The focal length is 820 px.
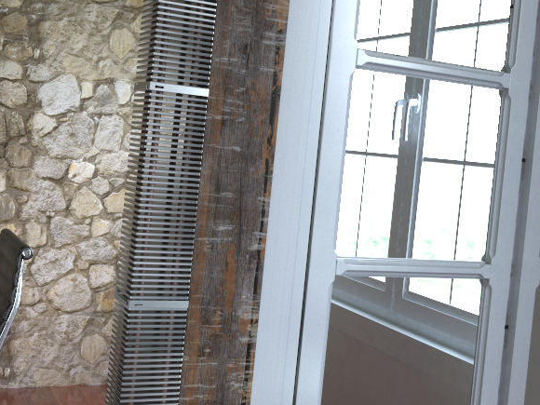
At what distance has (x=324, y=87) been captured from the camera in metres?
1.65

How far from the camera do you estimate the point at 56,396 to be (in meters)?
4.32

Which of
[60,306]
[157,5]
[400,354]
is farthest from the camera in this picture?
[60,306]

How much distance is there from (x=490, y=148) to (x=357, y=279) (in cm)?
44

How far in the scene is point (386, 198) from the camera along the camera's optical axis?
1752mm

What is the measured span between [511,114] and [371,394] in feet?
2.28

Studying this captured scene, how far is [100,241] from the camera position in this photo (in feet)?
14.8

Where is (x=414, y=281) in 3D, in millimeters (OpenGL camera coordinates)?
(315, -171, -1805)

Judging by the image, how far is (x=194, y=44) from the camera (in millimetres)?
1519

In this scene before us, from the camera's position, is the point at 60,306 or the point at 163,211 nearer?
the point at 163,211

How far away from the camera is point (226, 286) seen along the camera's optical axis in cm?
159

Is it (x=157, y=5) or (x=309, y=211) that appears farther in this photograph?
(x=309, y=211)

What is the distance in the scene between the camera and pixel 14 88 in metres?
4.23

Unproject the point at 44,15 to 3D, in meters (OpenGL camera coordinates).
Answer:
(-1.18, 0.97, -4.25)

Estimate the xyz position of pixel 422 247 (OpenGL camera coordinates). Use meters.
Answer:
(0.33, -0.10, -1.80)

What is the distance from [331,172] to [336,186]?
0.03 m

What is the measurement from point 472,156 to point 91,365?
3.23 metres

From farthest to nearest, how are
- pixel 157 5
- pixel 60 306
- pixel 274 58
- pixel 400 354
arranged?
pixel 60 306, pixel 400 354, pixel 274 58, pixel 157 5

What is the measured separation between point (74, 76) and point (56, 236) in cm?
86

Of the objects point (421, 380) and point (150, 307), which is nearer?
point (150, 307)

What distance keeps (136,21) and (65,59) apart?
1.44 ft

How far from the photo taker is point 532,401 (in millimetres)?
1981

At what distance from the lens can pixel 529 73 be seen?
1.86 m
